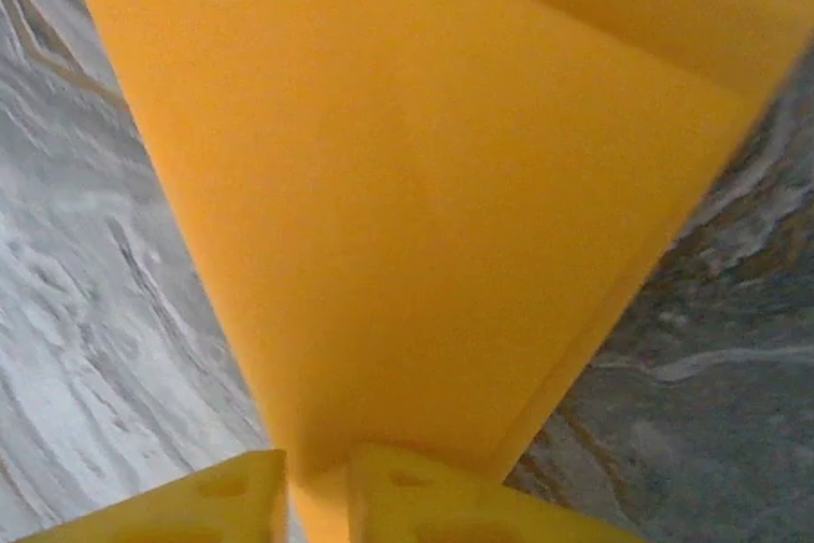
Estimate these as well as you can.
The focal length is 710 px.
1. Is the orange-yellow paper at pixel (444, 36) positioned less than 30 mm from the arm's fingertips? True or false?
false
